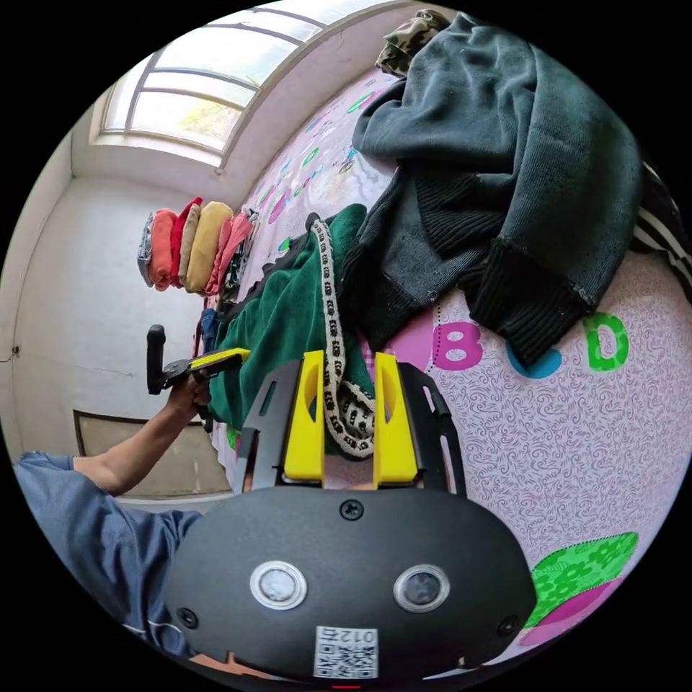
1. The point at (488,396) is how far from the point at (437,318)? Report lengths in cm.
9.2 cm
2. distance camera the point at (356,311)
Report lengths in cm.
24.9 cm
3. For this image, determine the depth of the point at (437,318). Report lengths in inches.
7.7 in
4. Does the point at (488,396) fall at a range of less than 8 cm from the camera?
No
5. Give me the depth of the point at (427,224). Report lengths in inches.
7.7 in
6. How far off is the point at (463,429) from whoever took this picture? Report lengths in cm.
16.1 cm
